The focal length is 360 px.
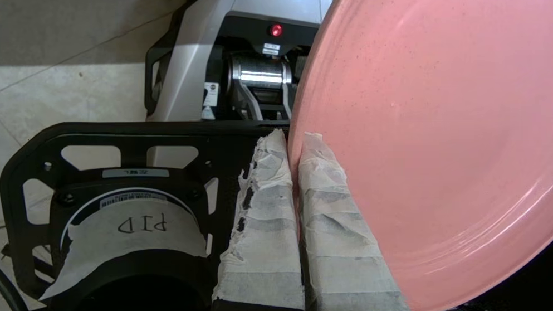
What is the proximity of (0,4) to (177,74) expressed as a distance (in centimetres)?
47.6

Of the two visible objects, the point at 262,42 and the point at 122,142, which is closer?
the point at 122,142

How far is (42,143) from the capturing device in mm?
214

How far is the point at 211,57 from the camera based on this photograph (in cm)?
87.9

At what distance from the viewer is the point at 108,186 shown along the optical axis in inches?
8.59

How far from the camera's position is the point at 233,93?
90.2cm

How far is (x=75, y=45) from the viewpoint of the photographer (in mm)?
940

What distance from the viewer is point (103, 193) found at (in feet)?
0.713

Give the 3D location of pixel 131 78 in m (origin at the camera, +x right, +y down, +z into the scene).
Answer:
(-0.418, -0.222, 1.027)

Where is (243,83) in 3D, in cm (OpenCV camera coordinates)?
(-8.4, -17.9, 90.9)

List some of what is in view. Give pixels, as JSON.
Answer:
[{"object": "pink plate", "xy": [461, 129]}]

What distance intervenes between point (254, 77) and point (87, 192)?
0.747m

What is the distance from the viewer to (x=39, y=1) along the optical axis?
2.872 ft

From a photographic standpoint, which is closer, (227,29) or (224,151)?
(224,151)

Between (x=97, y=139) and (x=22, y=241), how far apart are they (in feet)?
0.327

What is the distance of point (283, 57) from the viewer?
952mm

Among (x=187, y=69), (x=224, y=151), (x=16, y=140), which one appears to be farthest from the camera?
(x=16, y=140)

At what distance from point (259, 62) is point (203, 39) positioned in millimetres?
167
